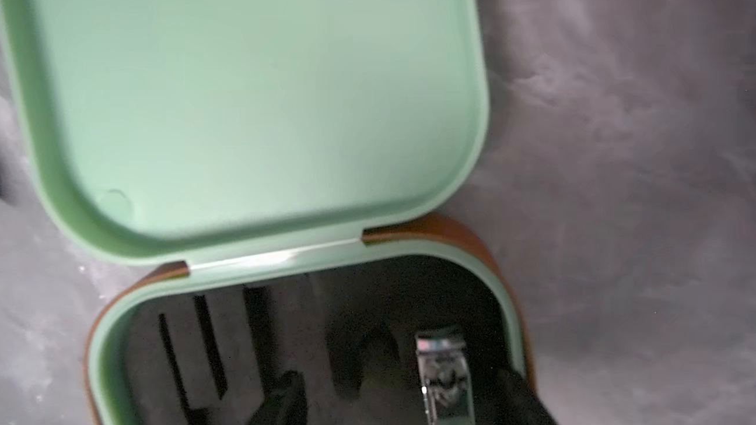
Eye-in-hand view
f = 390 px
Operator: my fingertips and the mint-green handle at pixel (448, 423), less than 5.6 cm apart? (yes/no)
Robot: Yes.
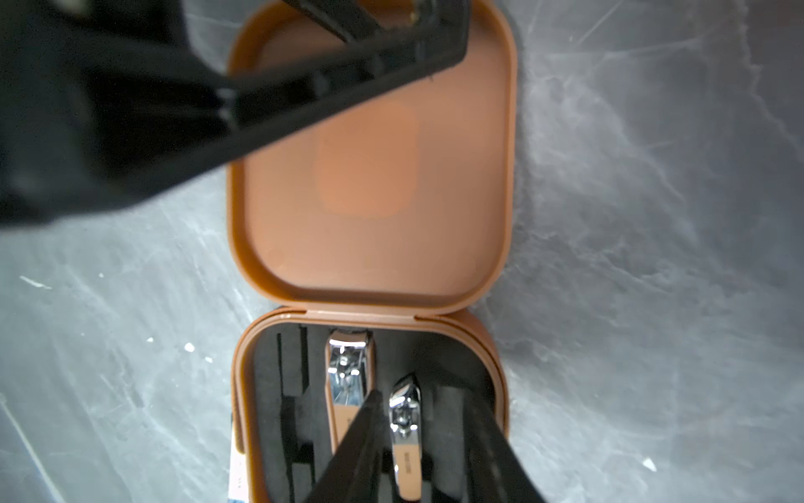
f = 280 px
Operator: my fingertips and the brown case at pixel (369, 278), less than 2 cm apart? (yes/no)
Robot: No.
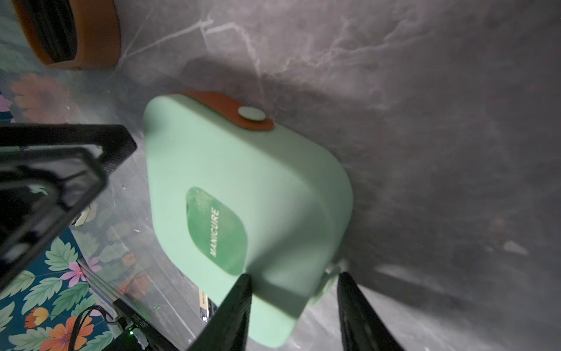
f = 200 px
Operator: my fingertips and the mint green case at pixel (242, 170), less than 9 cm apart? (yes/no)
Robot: Yes.
